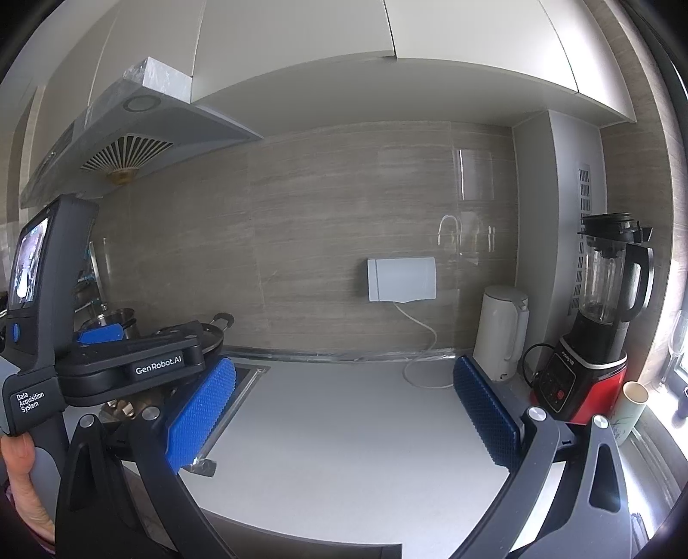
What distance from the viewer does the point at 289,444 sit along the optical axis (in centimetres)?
50.0

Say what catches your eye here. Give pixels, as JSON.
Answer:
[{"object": "blender", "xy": [595, 344]}]

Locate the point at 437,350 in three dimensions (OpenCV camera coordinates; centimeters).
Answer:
(29.8, 20.8, 78.6)

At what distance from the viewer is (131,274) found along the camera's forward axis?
86.8cm

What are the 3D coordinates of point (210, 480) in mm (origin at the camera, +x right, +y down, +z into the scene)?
(-270, 402, 380)

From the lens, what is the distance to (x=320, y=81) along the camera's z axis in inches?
13.98

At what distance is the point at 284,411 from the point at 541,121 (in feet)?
3.196

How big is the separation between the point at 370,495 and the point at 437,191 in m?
0.727

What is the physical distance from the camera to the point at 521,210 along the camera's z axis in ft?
2.035

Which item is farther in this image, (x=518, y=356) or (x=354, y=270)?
(x=354, y=270)

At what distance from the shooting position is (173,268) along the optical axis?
827 mm

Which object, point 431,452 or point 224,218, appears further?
point 224,218

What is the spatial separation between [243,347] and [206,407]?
869mm

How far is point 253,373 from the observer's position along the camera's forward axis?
773 mm

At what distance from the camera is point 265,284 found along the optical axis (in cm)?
79.7

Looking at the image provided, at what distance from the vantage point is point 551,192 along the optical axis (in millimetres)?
456

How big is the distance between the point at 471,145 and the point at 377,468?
2.698 ft

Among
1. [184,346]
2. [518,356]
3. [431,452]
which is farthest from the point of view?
[518,356]
